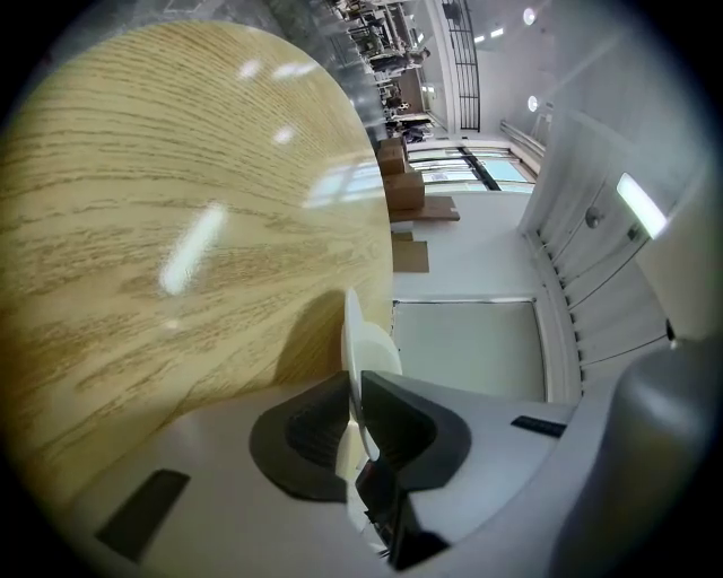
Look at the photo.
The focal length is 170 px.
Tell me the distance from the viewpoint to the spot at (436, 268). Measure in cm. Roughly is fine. 228 cm
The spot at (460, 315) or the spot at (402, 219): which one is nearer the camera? the spot at (460, 315)
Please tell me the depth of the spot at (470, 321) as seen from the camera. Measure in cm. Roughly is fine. 197 cm
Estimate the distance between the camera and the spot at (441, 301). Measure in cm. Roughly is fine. 220 cm
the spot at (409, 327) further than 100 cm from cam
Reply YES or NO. YES
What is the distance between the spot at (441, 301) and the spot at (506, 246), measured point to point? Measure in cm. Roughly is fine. 138 cm
